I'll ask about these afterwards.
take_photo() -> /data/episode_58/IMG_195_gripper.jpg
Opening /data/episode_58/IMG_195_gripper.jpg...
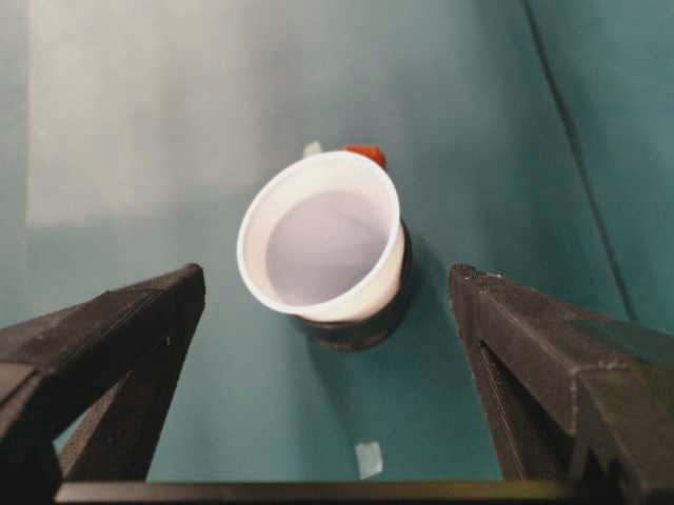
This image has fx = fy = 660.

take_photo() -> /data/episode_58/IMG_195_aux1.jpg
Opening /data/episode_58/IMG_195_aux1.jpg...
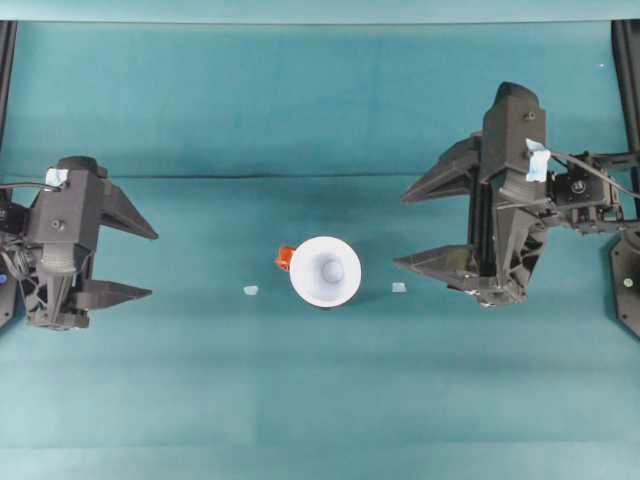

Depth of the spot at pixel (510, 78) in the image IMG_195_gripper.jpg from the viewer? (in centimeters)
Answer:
41.5 centimetres
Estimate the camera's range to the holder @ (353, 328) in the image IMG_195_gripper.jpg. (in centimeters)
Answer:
32.7 centimetres
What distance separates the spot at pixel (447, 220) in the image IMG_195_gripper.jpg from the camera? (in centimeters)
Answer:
38.6 centimetres
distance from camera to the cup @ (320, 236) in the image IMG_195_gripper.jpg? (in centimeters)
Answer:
34.3 centimetres
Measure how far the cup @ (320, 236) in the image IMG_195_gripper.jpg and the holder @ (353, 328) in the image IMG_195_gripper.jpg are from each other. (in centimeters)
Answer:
5.2 centimetres
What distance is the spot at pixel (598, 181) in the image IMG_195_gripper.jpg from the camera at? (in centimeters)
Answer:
38.4 centimetres
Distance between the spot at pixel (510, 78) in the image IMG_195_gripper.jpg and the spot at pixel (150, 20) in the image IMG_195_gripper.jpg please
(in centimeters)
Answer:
25.6 centimetres
